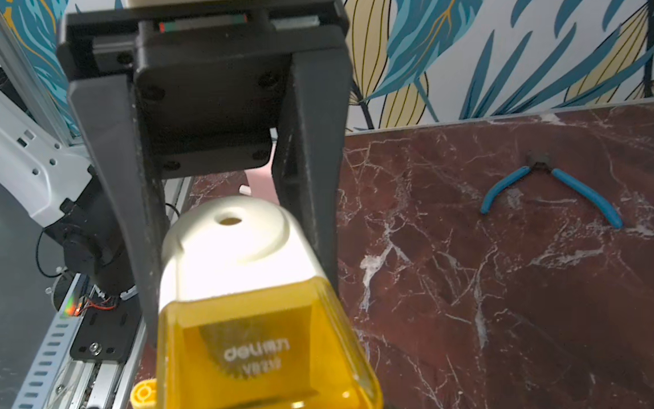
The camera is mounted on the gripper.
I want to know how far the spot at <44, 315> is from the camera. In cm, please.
I'd estimate 41.2 centimetres.
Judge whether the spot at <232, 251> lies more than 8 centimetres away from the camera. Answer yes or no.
yes
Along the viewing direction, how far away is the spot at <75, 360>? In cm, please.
Looks like 37.5 centimetres.
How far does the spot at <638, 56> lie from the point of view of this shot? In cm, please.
About 63.4 centimetres.
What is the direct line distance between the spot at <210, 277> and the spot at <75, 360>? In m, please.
Looks like 0.399 metres.
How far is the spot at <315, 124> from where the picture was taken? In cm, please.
12.6 centimetres or so.
